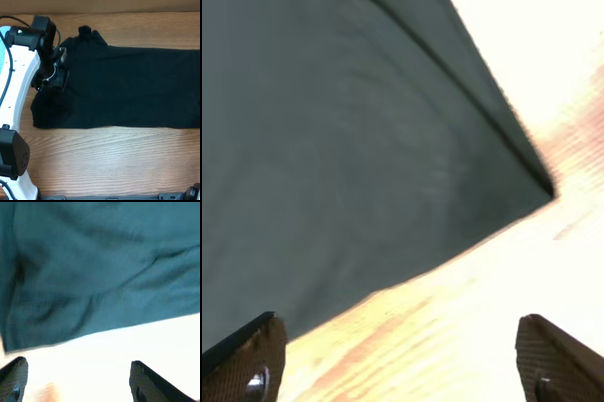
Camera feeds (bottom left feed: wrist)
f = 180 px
With respect to the fingers, the dark cloth at (113, 268) is located on the right.
In the gripper's forward direction, the gap from the tips to the dark cloth at (113, 268) measures sixteen centimetres.
